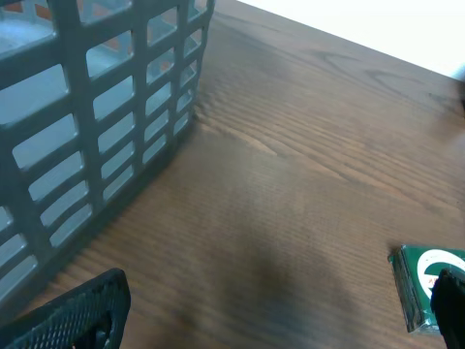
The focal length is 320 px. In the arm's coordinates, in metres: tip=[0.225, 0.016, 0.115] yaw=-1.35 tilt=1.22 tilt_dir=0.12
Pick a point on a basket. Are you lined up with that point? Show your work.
Basket: at (64, 145)
Going straight down, the gripper lands: below the picture
Gap right in the picture ≈ -0.088 m
Gap up in the picture ≈ 0.058 m
Picture right, in the arm's axes = (cos(yaw), sin(yaw)) = (cos(-1.35), sin(-1.35)) = (0.219, -0.976)
Picture up, in the arm's axes = (-sin(yaw), cos(yaw)) = (0.976, 0.219)
Move = gap right · picture right + gap up · picture up = -0.088 · (0.219, -0.976) + 0.058 · (0.976, 0.219) = (0.037, 0.099) m
Goal = tip + move = (0.225, 0.016) + (0.037, 0.099) = (0.262, 0.115) m
Distance to move = √(0.037² + 0.099²) = 0.106 m
Lined up (within 0.02 m)? 0.106 ≥ 0.02, so no
